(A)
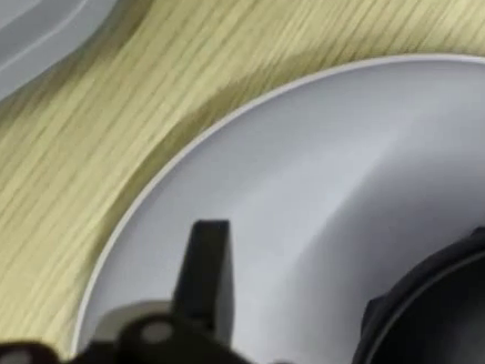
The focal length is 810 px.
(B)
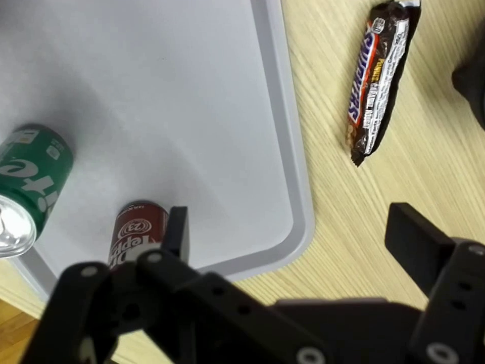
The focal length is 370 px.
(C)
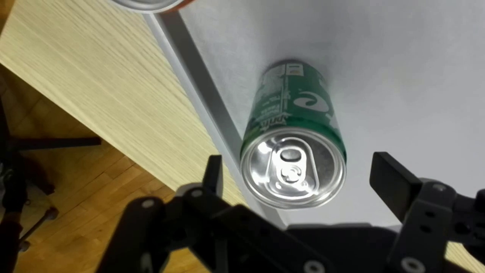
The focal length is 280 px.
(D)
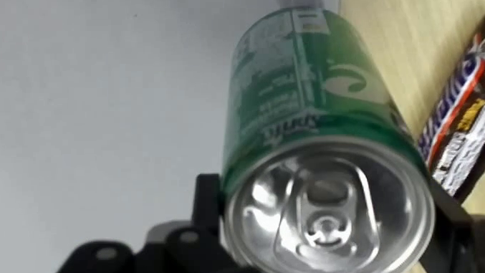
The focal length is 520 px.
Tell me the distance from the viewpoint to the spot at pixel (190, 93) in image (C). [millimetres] 227 mm
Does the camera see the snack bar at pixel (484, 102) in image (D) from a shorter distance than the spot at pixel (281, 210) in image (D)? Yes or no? No
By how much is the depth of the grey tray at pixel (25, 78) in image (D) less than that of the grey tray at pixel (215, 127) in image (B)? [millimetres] 52 mm
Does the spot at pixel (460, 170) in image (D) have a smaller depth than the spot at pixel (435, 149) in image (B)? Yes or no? Yes
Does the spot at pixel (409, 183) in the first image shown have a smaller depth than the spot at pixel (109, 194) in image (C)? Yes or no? Yes
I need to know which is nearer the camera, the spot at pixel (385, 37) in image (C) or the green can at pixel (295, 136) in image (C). The green can at pixel (295, 136) in image (C)
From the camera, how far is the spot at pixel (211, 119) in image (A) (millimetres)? 301 mm
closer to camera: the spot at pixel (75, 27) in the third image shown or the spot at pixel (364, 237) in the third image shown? The spot at pixel (364, 237) in the third image shown
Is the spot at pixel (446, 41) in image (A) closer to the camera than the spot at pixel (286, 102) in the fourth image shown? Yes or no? No
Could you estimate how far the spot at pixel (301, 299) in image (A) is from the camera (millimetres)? 318 mm
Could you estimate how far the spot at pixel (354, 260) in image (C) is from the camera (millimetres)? 79 mm
